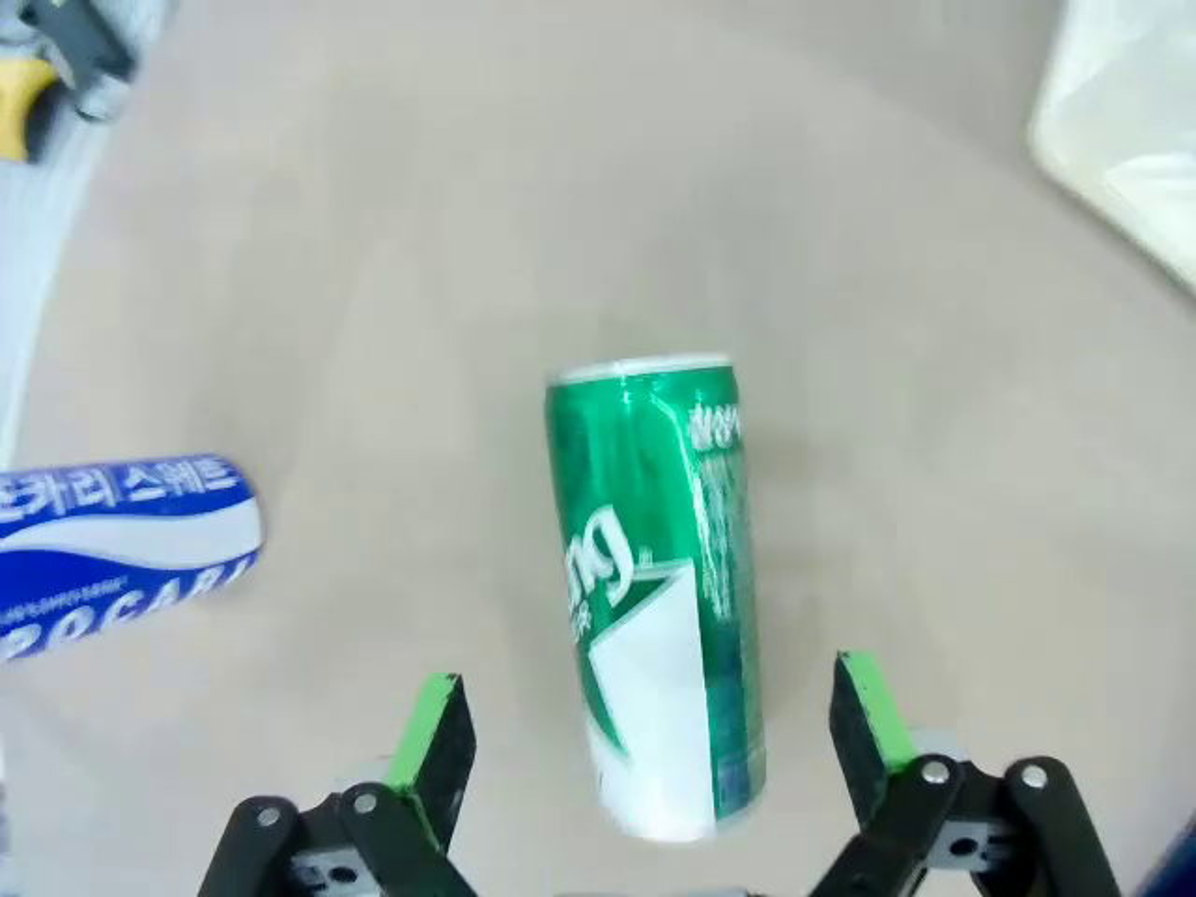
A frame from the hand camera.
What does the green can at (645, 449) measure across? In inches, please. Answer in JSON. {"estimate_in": 1.6}
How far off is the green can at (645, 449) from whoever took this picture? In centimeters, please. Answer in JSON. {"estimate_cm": 13.8}
